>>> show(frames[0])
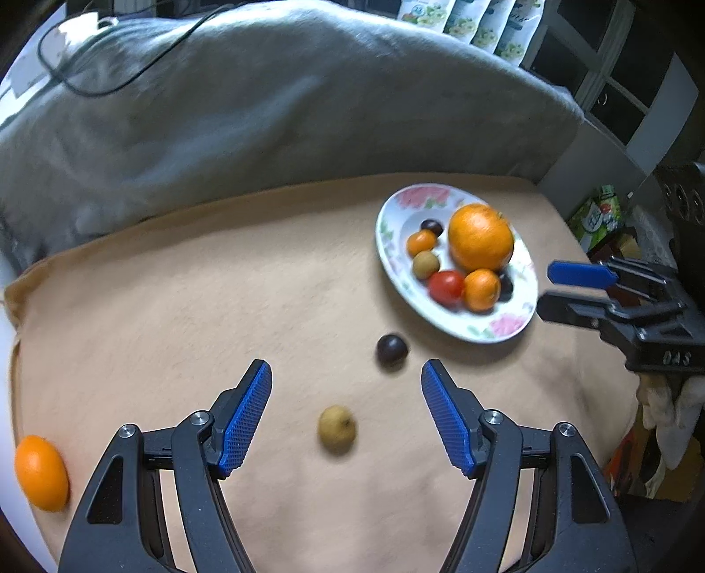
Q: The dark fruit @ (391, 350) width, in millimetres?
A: 24 mm
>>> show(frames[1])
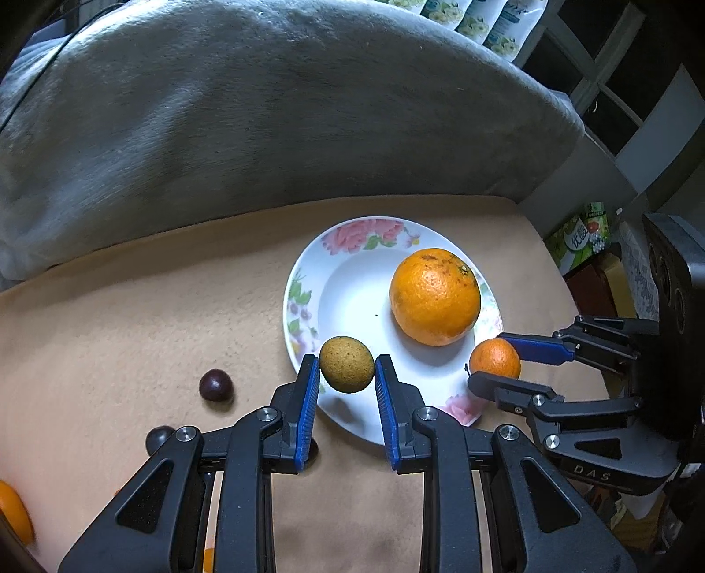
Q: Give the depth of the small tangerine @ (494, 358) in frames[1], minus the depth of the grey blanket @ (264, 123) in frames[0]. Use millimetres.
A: -33 mm
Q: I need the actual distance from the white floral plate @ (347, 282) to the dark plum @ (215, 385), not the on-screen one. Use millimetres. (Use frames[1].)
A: 121 mm
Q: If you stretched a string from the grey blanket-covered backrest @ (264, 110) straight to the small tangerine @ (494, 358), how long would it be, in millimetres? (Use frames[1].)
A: 201 mm
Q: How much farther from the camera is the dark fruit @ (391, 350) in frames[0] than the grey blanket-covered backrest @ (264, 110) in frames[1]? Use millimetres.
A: 67 mm
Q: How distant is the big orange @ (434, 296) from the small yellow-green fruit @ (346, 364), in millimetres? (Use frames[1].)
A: 85 mm
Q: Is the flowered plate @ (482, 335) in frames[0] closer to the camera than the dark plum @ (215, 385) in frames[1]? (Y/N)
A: N
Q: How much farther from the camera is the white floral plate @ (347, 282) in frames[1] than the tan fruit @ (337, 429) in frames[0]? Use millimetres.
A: 53 mm
